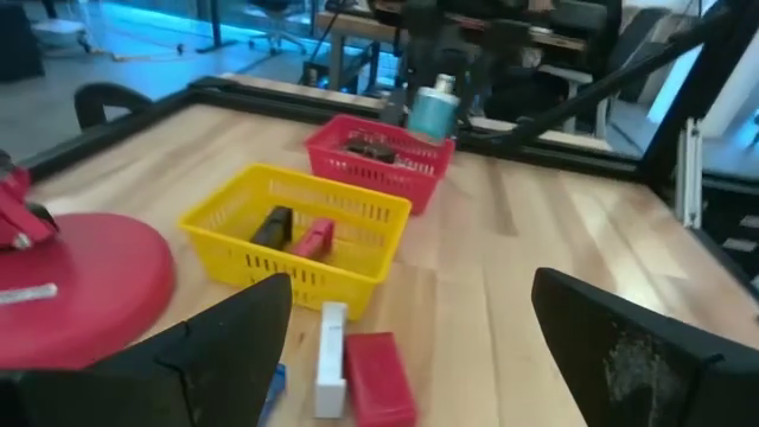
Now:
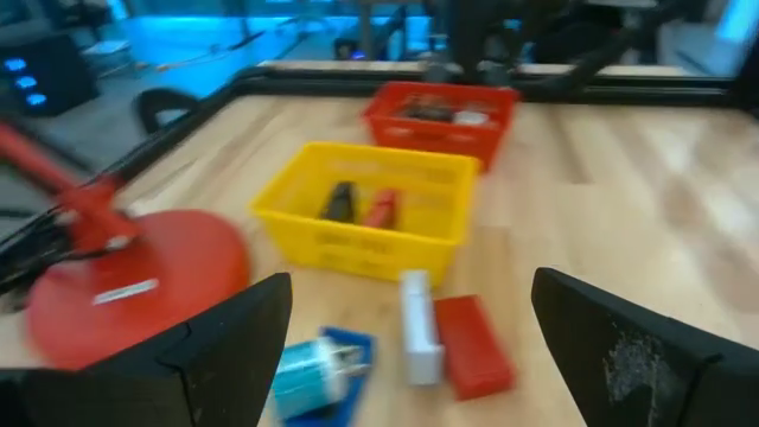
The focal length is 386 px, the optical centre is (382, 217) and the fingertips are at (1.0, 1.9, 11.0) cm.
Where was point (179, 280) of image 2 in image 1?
[91, 288]
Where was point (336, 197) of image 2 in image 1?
[271, 221]
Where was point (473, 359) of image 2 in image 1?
[380, 396]
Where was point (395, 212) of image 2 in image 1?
[327, 243]
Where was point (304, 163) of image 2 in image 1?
[244, 182]
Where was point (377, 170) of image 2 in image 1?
[316, 199]
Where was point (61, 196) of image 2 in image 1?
out of view
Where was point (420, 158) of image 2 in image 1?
[359, 193]
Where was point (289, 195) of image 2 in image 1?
[224, 213]
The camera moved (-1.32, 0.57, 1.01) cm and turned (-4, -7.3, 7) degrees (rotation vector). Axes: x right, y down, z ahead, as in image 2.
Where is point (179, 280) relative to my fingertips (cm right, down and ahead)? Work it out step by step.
In image 1: (91, 288)
Lens distortion: small
Without the rotation = (91, 288) rotated by (4, 7.3, -7) degrees = (173, 285)
Parallax in x = 173 − 179 = -6 px, too small to triangulate
Estimated depth ≈ 26.4 cm
Right of the camera = (x − centre x) × depth / focal length = (179 − 382) × 26.4 / 386 = -13.9 cm
Down from the camera = (y − centre y) × depth / focal length = (280 − 217) × 26.4 / 386 = 4.3 cm
Offset = (right, down, depth) − fingertips = (-13.9, 4.3, 26.4) − (1.0, 1.9, 11.0) = (-14.9, 2.4, 15.4) cm
Between the fingers? no
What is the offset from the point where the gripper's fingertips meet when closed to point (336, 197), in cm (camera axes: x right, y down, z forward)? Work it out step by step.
In image 1: (271, 221)
Lens distortion: small
Without the rotation = (271, 221) rotated by (4, 7.3, -7) degrees = (322, 205)
Parallax in x = 322 − 336 = -14 px
Pixels from centre = 322 − 382 = -60 px
Depth = (focal length × move right − pixels from centre × move ahead) / parallax = (386 × (-1.32) − (-60) × 1.01) / (-14) = (-509.52 − (-60.6)) / (-14) = -448.92 / (-14) = 32.1 cm
Right of the camera = (x − centre x) × depth / focal length = (336 − 382) × 32.1 / 386 = -3.8 cm
Down from the camera = (y − centre y) × depth / focal length = (197 − 217) × 32.1 / 386 = -1.7 cm
Offset = (right, down, depth) − fingertips = (-3.8, -1.7, 32.1) − (1.0, 1.9, 11.0) = (-4.8, -3.6, 21.1) cm
Between the fingers? no
